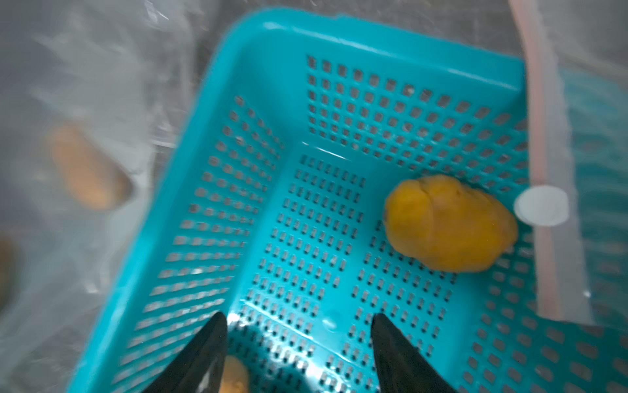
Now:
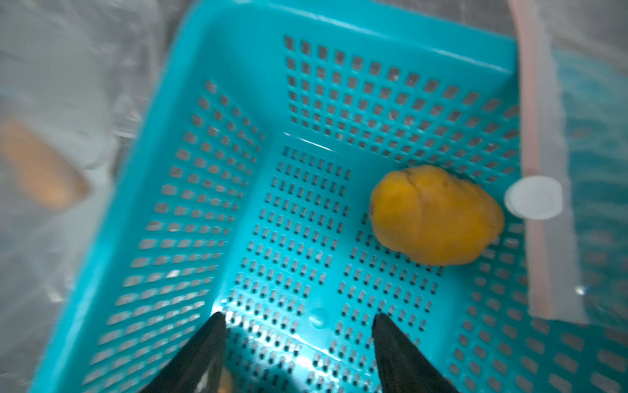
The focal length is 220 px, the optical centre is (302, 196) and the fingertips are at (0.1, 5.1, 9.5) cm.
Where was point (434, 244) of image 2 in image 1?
[447, 251]
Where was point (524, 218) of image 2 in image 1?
[533, 225]
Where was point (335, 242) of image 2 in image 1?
[349, 247]
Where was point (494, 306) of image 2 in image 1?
[508, 314]
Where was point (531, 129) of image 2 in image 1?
[538, 142]
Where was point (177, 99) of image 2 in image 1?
[213, 112]
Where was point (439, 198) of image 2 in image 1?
[452, 207]
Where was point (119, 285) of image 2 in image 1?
[155, 276]
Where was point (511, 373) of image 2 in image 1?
[526, 382]
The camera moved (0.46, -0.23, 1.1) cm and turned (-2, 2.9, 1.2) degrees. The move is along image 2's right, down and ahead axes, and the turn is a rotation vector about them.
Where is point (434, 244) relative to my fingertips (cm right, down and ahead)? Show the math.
Same point in image 1: (447, 251)
Lens distortion: small
With the camera's turn undone = (447, 251) rotated by (2, -2.9, -1.2) degrees = (431, 239)
Parallax in y = 239 - 244 = -5 px, too small to triangulate
Estimated depth: about 14.5 cm
Right of the camera: about 8.7 cm
Down from the camera: about 2.9 cm
From the fingertips = (right, down, depth) - fingertips = (8.7, 2.9, 14.5) - (0.1, 5.1, 9.5) = (8.6, -2.2, 5.0) cm
Between the fingers? no
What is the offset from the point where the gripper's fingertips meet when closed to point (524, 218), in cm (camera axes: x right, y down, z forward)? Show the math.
Same point in image 1: (533, 225)
Lens distortion: small
With the camera's turn undone = (533, 225) rotated by (2, -2.9, -1.2) degrees = (510, 212)
Parallax in x = 510 - 524 = -14 px
Pixels from centre = 510 - 302 = 208 px
Depth = (focal length * move right - pixels from centre * move ahead) / parallax = (220 * 0.46 - 208 * 1.1) / (-14) = (101.2 - 228.8) / (-14) = -127.6 / (-14) = 9.1 cm
Right of the camera = (x - centre x) * depth / focal length = (524 - 302) * 9.1 / 220 = 9.2 cm
Down from the camera = (y - centre y) * depth / focal length = (218 - 196) * 9.1 / 220 = 0.9 cm
From the fingertips = (right, down, depth) - fingertips = (9.2, 0.9, 9.1) - (0.1, 5.1, 9.5) = (9.1, -4.2, -0.4) cm
Between the fingers? no
